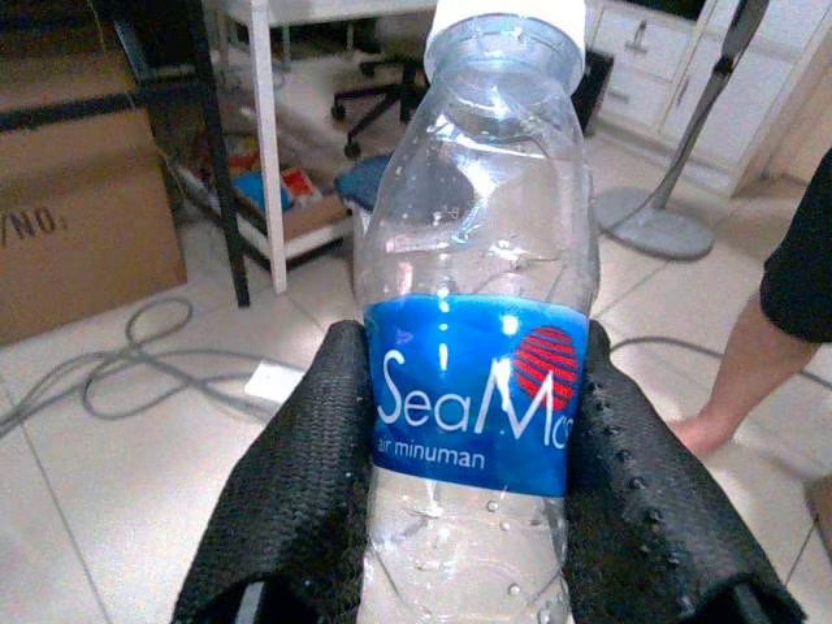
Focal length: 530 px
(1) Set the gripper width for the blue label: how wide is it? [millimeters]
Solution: 29 mm.
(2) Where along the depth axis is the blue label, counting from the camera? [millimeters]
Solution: 68 mm.
